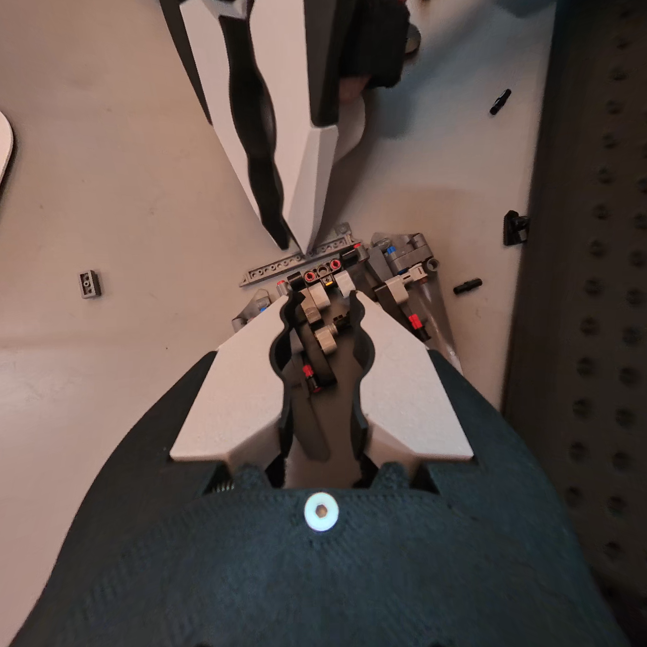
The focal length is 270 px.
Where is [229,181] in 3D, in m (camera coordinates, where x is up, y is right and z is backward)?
(0.091, -0.060, -0.173)

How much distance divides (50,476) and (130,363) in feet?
0.25

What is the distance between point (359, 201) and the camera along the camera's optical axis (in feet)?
0.57

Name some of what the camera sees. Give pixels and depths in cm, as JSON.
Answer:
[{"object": "dark studded mat", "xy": [595, 315], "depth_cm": 14.5}, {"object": "small grey plate", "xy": [91, 284], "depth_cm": 16.2}, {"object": "beam", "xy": [276, 269], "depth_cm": 16.6}]

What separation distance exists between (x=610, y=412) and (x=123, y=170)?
0.31 m

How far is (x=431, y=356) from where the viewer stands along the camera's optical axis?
0.09m

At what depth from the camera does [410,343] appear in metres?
0.10

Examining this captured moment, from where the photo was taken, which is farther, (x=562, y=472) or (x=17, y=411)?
(x=17, y=411)

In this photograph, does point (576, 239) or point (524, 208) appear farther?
point (524, 208)

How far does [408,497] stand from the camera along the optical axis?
0.167ft

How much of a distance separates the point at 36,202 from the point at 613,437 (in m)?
0.35

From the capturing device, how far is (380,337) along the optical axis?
99 mm

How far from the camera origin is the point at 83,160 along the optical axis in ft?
0.56

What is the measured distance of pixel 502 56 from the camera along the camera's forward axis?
0.599 feet

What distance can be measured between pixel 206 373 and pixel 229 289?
3.64 inches

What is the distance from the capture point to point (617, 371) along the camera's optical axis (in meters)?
0.14

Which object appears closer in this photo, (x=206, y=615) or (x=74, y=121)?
(x=206, y=615)

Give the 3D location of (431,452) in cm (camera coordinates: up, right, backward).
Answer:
(-3.0, 2.5, -6.3)
